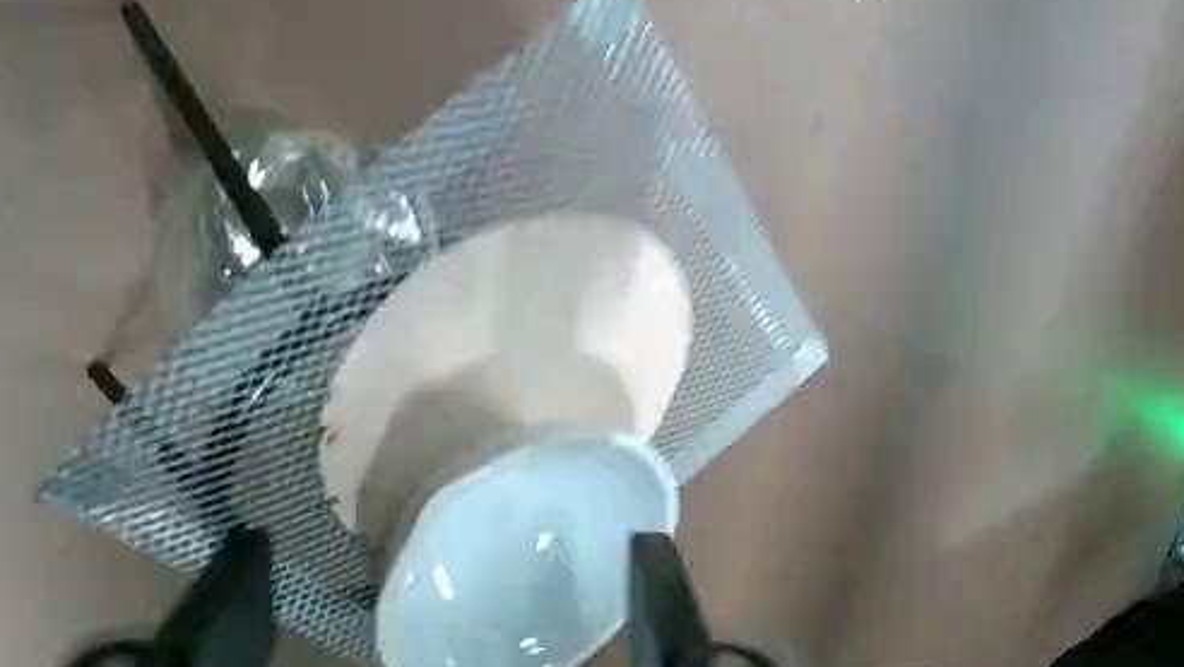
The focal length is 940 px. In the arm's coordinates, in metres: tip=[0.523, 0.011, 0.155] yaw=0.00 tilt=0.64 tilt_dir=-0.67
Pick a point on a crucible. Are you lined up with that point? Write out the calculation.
Crucible: pixel (516, 504)
Where the gripper would land if lowered vertically: (435, 539)
Error right in the image ≈ 0.015 m
Error up in the image ≈ 0.002 m
Image right, in the arm's axes = (cos(yaw), sin(yaw)) = (cos(0.00), sin(0.00)) = (1.000, 0.000)
Image up, in the arm's axes = (-sin(yaw), cos(yaw)) = (0.000, 1.000)
Move = error right × image right + error up × image up = 0.015 × (1.000, 0.000) + 0.002 × (0.000, 1.000) = (0.015, 0.002) m
Goal = tip + move = (0.523, 0.011) + (0.015, 0.002) = (0.538, 0.013) m
Length of the move = √(0.015² + 0.002²) = 0.015 m
Lined up (within 0.02 m)? 0.015 < 0.02, so yes
